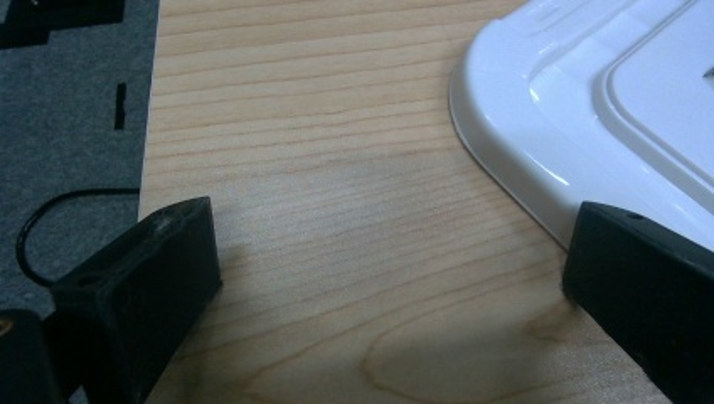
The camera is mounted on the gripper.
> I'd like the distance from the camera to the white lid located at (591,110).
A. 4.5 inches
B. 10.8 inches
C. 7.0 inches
A
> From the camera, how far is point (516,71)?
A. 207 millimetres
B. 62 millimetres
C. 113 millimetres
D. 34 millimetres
C
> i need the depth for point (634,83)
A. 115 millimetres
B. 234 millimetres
A
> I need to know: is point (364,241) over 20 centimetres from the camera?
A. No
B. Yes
A
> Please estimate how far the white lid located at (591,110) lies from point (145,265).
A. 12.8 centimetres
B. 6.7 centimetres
A
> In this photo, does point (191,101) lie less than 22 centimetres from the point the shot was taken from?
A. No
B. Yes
B
